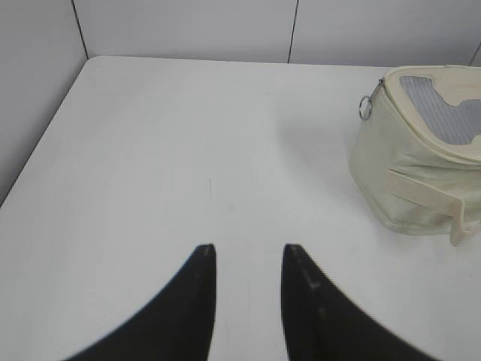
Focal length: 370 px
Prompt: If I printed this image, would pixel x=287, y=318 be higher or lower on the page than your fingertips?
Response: Lower

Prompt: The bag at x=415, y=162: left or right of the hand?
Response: Right

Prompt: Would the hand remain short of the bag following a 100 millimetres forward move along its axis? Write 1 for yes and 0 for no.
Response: 1

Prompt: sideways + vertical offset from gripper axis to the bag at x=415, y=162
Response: Right by 171 millimetres, down by 53 millimetres

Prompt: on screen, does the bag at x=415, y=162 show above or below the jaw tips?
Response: Above

